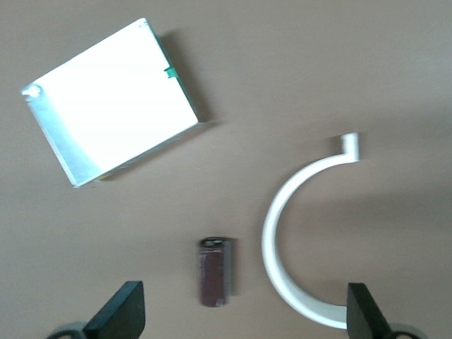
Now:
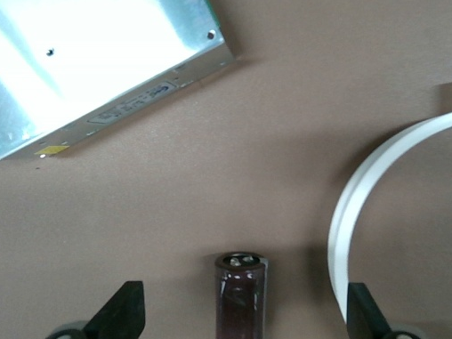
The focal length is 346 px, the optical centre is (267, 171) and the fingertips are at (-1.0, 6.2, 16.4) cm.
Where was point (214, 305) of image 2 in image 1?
[198, 268]
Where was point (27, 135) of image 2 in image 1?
[92, 174]
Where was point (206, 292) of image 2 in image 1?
[193, 259]
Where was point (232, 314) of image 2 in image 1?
[207, 272]
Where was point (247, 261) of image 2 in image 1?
[217, 242]
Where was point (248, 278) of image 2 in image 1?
[216, 252]
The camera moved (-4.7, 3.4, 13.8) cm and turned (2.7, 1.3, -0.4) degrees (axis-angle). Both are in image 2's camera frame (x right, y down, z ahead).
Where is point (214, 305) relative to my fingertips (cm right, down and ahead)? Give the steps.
Match in image 1: (198, 268)
Lens distortion: small
Corrected for the turn = (198, 268) rotated by (-2.7, -1.3, 0.4) degrees = (188, 286)
Disparity in x = 188 − 214 = -26 px
Pixels from centre = 188 − 267 = -79 px
Depth = (focal length × move right − pixels from centre × move ahead) ÷ disparity = (346 × (-4.7) − (-79) × 13.8) ÷ (-26) = (-1626.2 − (-1090.2)) ÷ (-26) = -536 ÷ (-26) = 20.6 cm
Right of the camera = (x − centre x) × depth ÷ focal length = (214 − 267) × 20.6 ÷ 346 = -3.2 cm
Down from the camera = (y − centre y) × depth ÷ focal length = (305 − 171) × 20.6 ÷ 346 = 8.0 cm
Offset = (right, down, depth) − fingertips = (-3.2, 8.0, 20.6) − (-1.0, 6.2, 16.4) = (-2.2, 1.8, 4.2) cm
If I closed now, would that point be between the fingertips? no
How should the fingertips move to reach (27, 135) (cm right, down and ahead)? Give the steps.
Match in image 1: (92, 174)
Lens distortion: small
Corrected for the turn = (92, 174) rotated by (-2.7, -1.3, 0.4) degrees = (82, 189)
Disparity in x = 82 − 27 = 55 px
Pixels from centre = 82 − 267 = -185 px
Depth = (focal length × move right − pixels from centre × move ahead) ÷ disparity = (346 × (-4.7) − (-185) × 13.8) ÷ 55 = (-1626.2 − (-2553)) ÷ 55 = 926.8 ÷ 55 = 16.9 cm
Right of the camera = (x − centre x) × depth ÷ focal length = (27 − 267) × 16.9 ÷ 346 = -11.7 cm
Down from the camera = (y − centre y) × depth ÷ focal length = (135 − 171) × 16.9 ÷ 346 = -1.8 cm
Offset = (right, down, depth) − fingertips = (-11.7, -1.8, 16.9) − (-1.0, 6.2, 16.4) = (-10.7, -8.0, 0.5) cm
If I closed now, would that point be between the fingertips? no
